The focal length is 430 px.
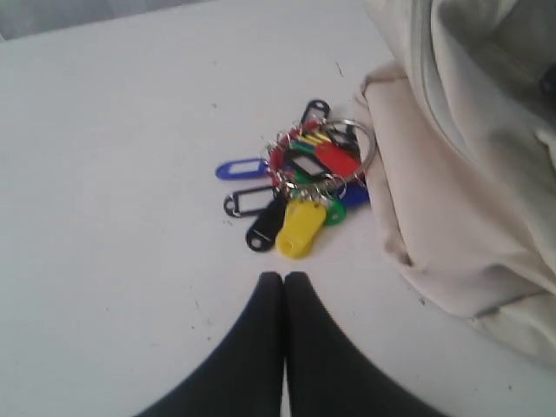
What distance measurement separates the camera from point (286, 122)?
401 mm

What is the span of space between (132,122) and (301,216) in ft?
0.78

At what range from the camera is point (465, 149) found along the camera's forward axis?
18.3cm

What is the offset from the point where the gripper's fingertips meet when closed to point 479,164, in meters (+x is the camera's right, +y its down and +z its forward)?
(0.084, -0.042, 0.062)

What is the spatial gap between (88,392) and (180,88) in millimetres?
331

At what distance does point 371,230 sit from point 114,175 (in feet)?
0.76

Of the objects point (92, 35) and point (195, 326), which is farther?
point (92, 35)

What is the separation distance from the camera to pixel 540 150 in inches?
6.91

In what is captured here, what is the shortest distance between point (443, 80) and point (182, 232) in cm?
21.2

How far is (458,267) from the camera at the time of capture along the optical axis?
21.9cm

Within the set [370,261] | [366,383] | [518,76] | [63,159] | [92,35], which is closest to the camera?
[366,383]

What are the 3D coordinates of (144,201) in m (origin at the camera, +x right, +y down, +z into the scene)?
(-0.108, 0.010, 0.350)

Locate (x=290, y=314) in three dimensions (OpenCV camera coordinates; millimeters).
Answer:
(3, 27, 91)

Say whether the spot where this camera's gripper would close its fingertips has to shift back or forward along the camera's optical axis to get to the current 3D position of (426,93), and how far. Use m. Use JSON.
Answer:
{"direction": "forward", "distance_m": 0.062}

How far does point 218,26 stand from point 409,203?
427mm

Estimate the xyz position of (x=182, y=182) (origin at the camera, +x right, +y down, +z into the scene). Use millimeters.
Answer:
(-80, -6, 361)

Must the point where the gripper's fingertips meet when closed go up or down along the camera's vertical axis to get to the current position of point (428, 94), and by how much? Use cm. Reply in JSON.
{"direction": "up", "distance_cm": 7.2}

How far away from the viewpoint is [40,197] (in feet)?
1.23

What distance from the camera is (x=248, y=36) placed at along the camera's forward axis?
1.788ft

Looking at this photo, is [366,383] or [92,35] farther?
[92,35]

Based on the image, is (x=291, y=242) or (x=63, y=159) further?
(x=63, y=159)

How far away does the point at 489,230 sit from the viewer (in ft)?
0.74

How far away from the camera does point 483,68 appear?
0.18 m

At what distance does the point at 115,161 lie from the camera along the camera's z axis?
39.8 cm

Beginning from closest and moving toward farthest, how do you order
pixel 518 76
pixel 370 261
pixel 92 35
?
pixel 518 76, pixel 370 261, pixel 92 35

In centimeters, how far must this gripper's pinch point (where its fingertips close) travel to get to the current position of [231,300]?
15.6

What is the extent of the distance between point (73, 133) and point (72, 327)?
242mm
